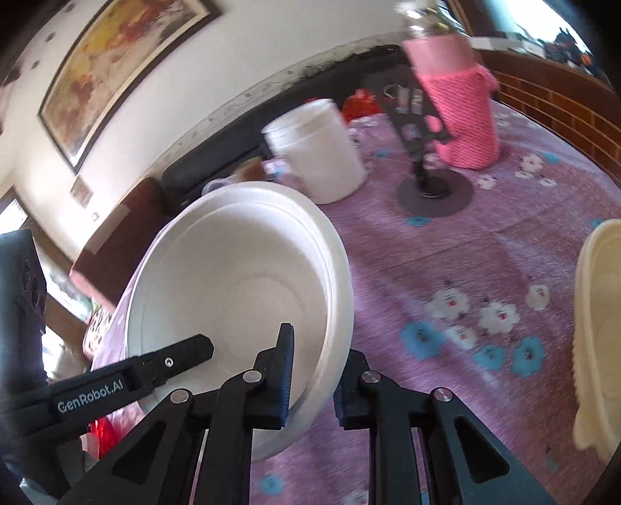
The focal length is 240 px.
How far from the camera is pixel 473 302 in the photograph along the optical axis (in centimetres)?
12.4

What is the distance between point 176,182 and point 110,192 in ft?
3.179

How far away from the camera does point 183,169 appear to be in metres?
1.299

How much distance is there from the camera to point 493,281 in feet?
0.405

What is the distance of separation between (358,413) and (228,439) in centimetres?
3.8

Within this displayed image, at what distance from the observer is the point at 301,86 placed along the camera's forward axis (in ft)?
3.298

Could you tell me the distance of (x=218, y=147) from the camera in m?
1.211

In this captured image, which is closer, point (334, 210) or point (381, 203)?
point (381, 203)

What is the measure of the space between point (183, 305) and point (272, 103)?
131.3 centimetres

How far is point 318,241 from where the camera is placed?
0.318ft

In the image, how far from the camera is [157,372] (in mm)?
96

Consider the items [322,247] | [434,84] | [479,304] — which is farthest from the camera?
[434,84]

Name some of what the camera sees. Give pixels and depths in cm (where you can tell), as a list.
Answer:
- white tub [318,155]: 22.4 cm
- cream bowl [598,330]
- black phone stand [431,186]: 20.3 cm
- pink knitted sleeve [458,113]: 15.1 cm

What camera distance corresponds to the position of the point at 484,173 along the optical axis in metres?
0.179

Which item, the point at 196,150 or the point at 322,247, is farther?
the point at 196,150

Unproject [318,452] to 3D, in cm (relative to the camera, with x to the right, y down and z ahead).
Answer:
(0.7, 11.1, 11.2)

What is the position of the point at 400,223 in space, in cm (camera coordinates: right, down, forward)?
(8.2, -3.9, 19.5)

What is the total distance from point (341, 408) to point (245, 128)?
1406 millimetres
